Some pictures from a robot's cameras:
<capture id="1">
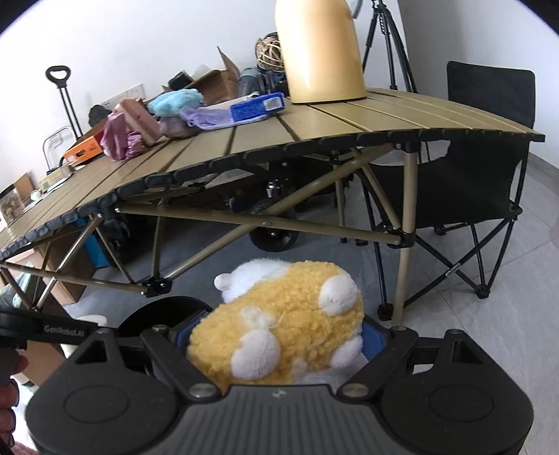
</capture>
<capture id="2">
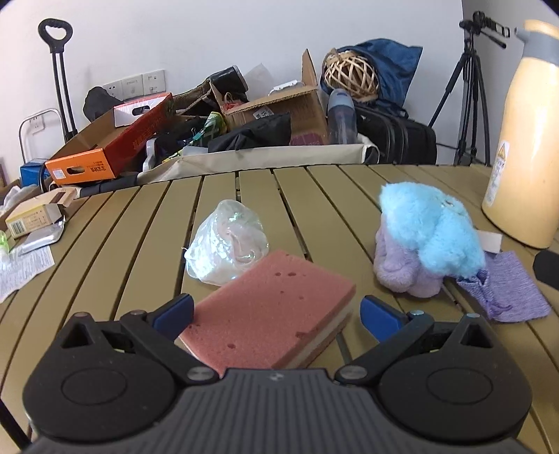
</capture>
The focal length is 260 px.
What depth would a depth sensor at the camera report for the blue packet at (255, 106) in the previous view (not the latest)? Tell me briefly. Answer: About 30.9 centimetres from the camera.
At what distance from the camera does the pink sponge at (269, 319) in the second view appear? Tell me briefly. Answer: Roughly 13.2 centimetres from the viewpoint.
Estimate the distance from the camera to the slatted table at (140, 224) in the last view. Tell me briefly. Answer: About 31.1 centimetres from the camera.
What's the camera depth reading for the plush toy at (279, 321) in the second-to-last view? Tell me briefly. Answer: 9.6 centimetres or so.
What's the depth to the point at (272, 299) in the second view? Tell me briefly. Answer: Estimated at 14.2 centimetres.
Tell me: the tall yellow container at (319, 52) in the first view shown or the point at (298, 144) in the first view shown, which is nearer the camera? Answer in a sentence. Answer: Pretty sure it's the point at (298, 144) in the first view shown.
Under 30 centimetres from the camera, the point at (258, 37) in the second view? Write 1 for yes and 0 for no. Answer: 0
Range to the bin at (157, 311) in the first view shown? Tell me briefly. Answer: 40.7 centimetres.
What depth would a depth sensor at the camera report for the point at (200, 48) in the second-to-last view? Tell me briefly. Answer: About 89.3 centimetres from the camera.
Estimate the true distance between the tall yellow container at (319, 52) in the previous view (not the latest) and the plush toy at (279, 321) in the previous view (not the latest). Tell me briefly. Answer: 41.5 centimetres or so.
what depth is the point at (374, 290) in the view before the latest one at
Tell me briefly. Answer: Around 68.8 centimetres.
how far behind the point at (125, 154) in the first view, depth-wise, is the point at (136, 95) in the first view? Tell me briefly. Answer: By about 64.3 centimetres.
